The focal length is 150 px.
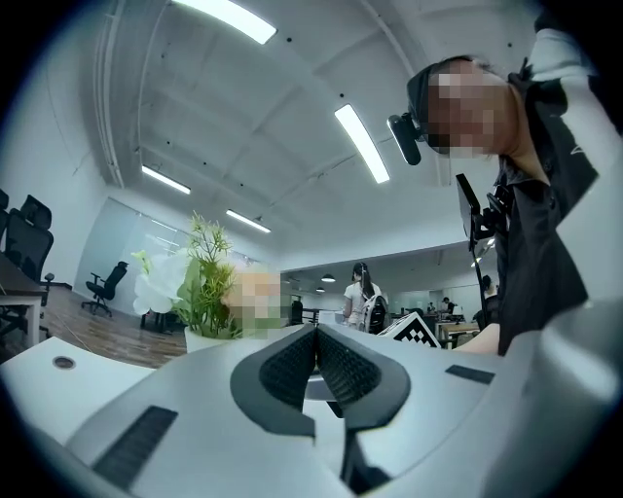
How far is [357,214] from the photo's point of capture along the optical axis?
316.5 centimetres

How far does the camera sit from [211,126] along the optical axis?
1699 millimetres

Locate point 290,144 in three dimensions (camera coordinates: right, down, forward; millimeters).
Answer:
(-357, -1701, 2075)

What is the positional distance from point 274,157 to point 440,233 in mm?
3426

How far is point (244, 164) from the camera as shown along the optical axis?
7.977 ft

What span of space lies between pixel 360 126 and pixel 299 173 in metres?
1.560

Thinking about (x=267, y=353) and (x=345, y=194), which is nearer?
(x=267, y=353)

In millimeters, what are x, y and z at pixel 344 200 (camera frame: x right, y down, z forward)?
(676, -1042, 3038)

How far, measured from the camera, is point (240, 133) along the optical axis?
74.14 inches

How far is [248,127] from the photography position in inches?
71.03

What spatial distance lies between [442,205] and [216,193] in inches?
193.04

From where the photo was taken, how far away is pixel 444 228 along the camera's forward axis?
2.301 metres

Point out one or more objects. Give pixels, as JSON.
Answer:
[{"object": "flowers", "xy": [194, 283]}]

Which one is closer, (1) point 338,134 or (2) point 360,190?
(1) point 338,134

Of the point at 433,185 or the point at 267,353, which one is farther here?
the point at 433,185

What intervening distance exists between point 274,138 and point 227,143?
865 millimetres

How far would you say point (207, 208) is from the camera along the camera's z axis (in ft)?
10.099

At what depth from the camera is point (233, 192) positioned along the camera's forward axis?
9.830 feet
